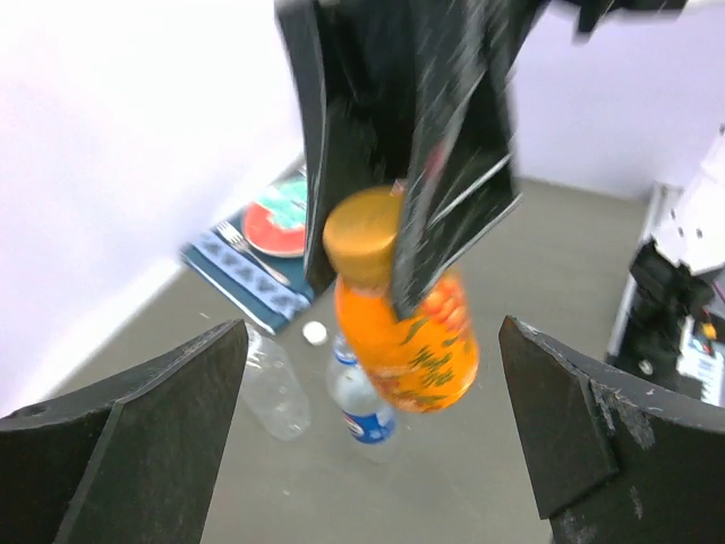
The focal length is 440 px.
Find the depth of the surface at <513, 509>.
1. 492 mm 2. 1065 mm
1

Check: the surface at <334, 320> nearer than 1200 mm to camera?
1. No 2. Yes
2

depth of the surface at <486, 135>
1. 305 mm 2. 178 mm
2

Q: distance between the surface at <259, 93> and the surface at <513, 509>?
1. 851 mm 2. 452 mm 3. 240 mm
1

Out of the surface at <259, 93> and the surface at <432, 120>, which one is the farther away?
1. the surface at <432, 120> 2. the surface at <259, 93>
2

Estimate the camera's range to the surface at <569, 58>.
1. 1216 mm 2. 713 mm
2

